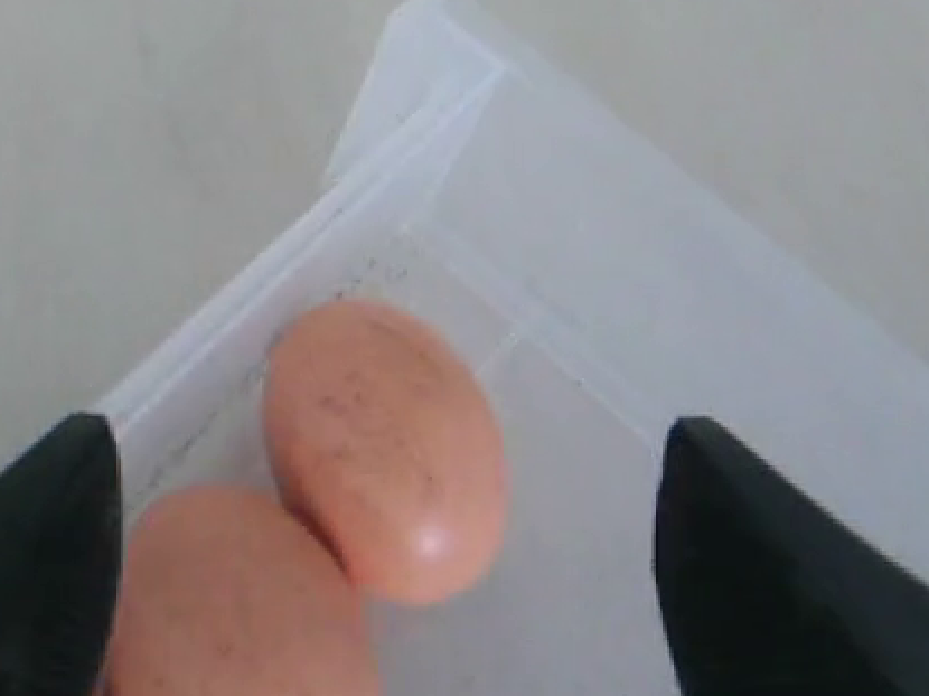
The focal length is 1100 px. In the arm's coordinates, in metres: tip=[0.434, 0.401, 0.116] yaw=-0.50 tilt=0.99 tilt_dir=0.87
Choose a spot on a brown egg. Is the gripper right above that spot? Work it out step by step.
Brown egg: at (381, 428)
Going straight down, the gripper lands at: (278, 627)
Gap right in the image ≈ 0.017 m
Gap up in the image ≈ 0.034 m
Image right, in the arm's axes = (cos(yaw), sin(yaw)) = (cos(-0.50), sin(-0.50)) = (0.878, -0.479)
Image up, in the arm's axes = (-sin(yaw), cos(yaw)) = (0.479, 0.878)
Move = gap right × image right + gap up × image up = 0.017 × (0.878, -0.479) + 0.034 × (0.479, 0.878) = (0.031, 0.022) m
New position = tip + move = (0.434, 0.401) + (0.031, 0.022) = (0.465, 0.423) m
Length of the move = √(0.031² + 0.022²) = 0.038 m
Lined up (within 0.02 m)? 0.038 ≥ 0.02, so no
